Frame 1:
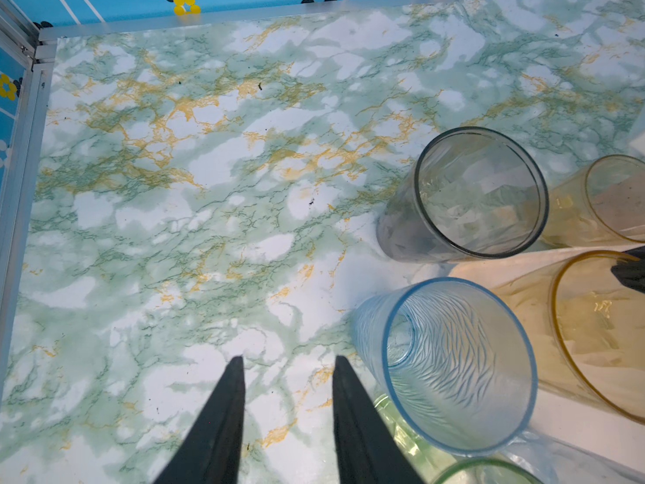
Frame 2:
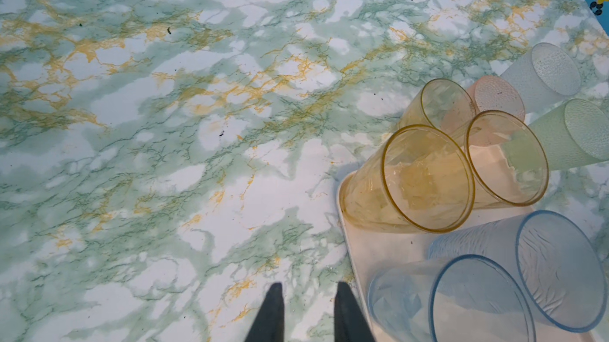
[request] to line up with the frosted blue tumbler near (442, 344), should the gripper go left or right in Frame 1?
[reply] right
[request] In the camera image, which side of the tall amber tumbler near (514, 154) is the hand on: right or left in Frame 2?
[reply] left
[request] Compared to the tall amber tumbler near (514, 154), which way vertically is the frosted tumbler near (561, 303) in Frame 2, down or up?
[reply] down
